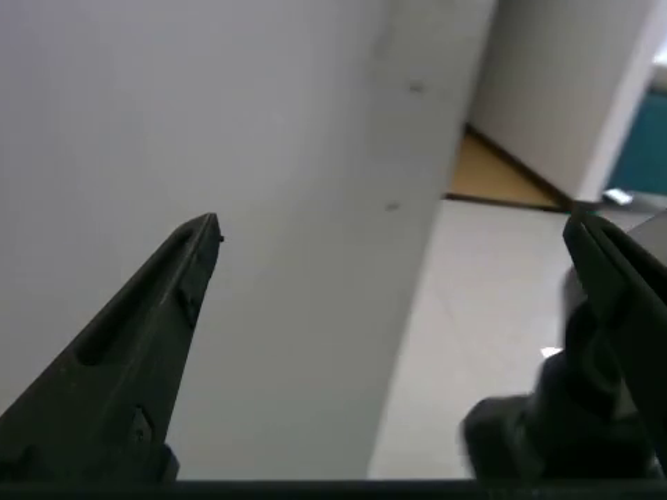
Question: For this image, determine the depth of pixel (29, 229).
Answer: 38.6 cm.

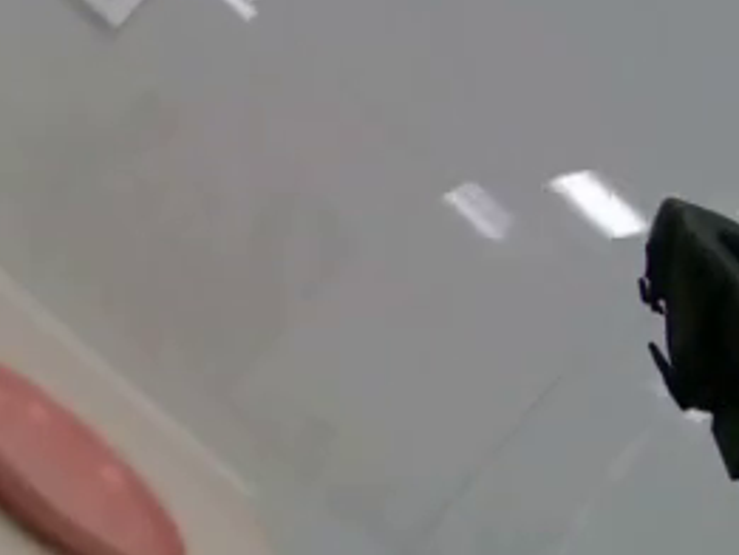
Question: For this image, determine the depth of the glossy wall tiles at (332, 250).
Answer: 93.8 cm.

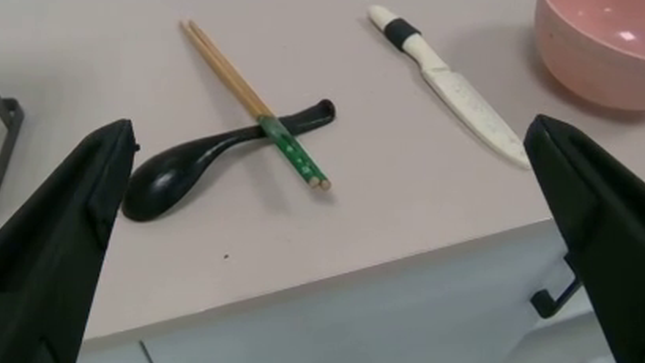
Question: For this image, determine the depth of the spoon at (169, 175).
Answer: 30.7 cm.

